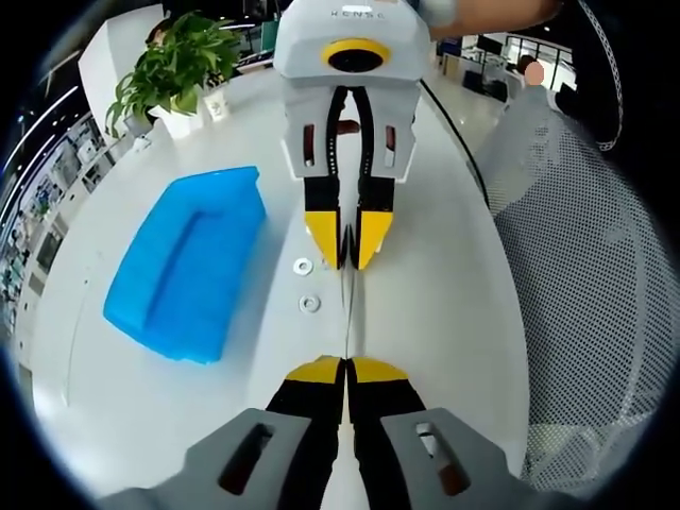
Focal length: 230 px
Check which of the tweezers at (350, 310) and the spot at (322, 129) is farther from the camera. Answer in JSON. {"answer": "tweezers at (350, 310)"}
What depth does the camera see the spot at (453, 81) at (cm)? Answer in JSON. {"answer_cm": 333.8}
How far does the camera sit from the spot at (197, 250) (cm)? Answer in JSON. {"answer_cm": 19.4}
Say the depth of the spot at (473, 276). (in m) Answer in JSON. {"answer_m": 0.166}
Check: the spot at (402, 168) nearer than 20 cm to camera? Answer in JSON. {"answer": true}
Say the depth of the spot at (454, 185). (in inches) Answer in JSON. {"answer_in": 9.1}
